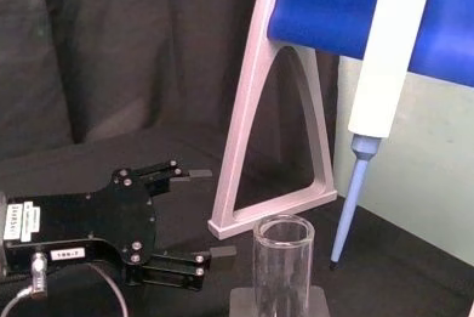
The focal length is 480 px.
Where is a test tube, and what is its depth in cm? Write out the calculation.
Location: (283, 237)
Opposite edges: (257, 307), (307, 307)
Size in pixels = 307 - 257 = 50 px
Actual size ≈ 1.5 cm
Depth = focal length * actual size / size in pixels = 480 * 1.5 / 50 = 14.4 cm
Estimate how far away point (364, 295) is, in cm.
43.0
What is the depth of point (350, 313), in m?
0.410
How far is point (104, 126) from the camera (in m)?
0.763
